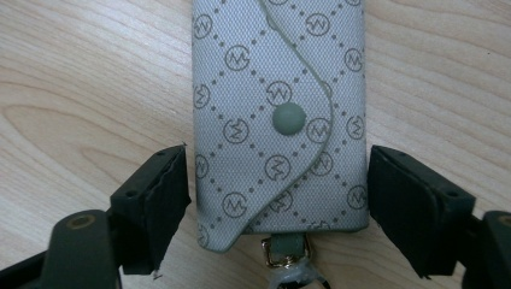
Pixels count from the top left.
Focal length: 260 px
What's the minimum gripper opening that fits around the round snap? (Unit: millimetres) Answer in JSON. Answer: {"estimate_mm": 10}
